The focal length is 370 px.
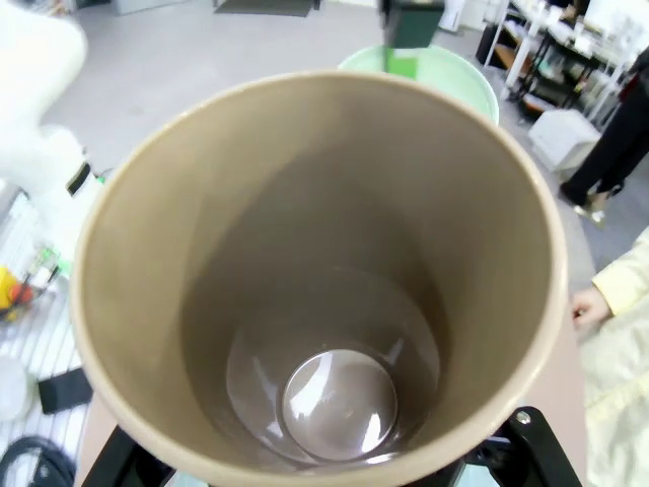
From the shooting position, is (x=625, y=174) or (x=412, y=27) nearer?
(x=412, y=27)

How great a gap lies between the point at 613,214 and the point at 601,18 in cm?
129.9

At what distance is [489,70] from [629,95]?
1.527 metres

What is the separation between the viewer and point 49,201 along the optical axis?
16.53 inches

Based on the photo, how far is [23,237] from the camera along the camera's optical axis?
1.877 feet

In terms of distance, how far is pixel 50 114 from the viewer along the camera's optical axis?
189.0 centimetres

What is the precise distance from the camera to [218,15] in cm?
272.2

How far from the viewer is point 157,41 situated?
2.411 m

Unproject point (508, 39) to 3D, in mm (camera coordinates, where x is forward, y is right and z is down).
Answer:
(2397, 1459, -1731)

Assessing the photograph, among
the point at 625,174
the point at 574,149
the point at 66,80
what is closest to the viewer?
the point at 66,80

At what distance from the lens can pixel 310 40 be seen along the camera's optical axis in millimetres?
2502

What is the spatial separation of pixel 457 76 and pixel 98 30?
383.7cm

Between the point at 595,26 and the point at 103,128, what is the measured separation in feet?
10.361

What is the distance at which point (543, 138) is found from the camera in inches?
75.44

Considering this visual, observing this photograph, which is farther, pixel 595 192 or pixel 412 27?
pixel 595 192

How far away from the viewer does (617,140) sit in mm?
1461

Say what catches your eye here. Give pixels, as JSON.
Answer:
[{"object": "brown cup", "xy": [325, 275]}]

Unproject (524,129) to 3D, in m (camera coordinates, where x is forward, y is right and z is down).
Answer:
(2.177, 1.335, -0.836)
